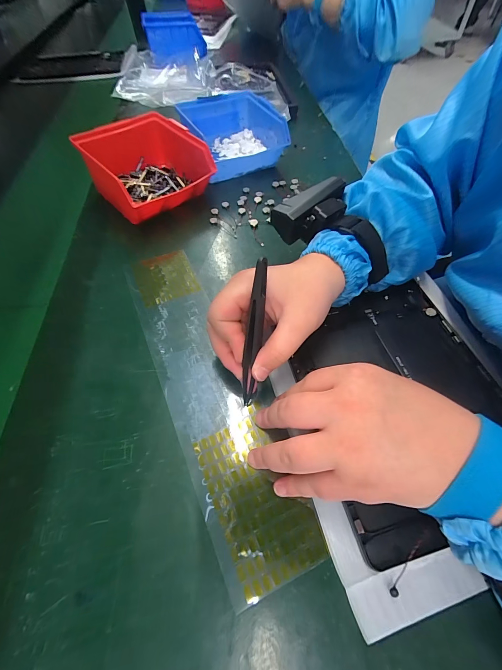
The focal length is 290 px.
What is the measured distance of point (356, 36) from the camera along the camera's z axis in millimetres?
535

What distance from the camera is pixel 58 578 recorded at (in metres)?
0.172

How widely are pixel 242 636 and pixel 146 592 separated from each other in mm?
60

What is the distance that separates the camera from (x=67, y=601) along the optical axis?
167mm

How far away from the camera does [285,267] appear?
21.7 centimetres

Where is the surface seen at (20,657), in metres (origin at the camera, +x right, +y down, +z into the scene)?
(-0.123, 0.172, 0.153)

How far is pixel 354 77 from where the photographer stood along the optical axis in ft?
2.262

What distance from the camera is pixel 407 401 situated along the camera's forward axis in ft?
0.521

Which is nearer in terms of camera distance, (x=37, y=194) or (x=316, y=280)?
(x=316, y=280)

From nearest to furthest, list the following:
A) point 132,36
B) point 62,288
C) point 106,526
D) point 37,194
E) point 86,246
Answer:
point 106,526, point 62,288, point 86,246, point 37,194, point 132,36

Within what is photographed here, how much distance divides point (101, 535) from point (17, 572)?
4.8cm

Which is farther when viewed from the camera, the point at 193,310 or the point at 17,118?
the point at 17,118

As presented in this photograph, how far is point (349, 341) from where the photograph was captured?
268 mm

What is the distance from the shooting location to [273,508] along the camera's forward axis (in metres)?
0.192

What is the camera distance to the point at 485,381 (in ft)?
0.771

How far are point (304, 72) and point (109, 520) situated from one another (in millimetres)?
952

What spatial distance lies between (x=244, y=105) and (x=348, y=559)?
0.563 m

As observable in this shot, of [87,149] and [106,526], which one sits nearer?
[106,526]

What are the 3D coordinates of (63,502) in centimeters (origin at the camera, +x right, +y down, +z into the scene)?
(-12.6, 11.3, 19.3)

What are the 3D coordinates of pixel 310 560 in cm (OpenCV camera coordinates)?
(3.7, 14.0, 17.7)

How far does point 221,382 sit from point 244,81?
651mm

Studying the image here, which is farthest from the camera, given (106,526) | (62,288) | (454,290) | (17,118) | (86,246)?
(17,118)

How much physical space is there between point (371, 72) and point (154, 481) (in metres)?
0.909
